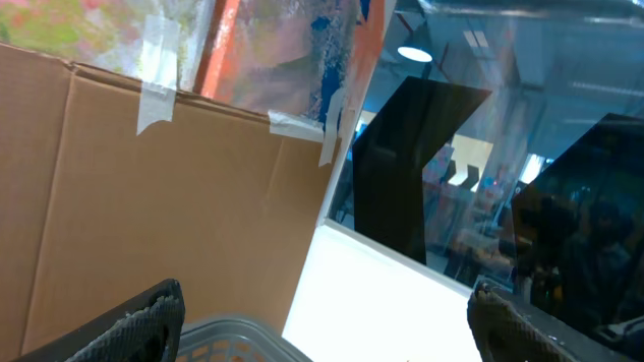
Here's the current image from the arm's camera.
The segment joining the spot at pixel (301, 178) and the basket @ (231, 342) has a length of 0.385 metres.
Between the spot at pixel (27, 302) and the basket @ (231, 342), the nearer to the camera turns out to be the spot at pixel (27, 302).
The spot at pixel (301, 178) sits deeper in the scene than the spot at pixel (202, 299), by 0.123 metres.
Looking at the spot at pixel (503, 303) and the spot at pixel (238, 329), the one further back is the spot at pixel (238, 329).
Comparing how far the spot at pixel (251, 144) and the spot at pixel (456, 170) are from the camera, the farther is the spot at pixel (456, 170).
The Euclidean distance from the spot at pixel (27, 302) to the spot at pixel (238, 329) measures 0.283 metres.
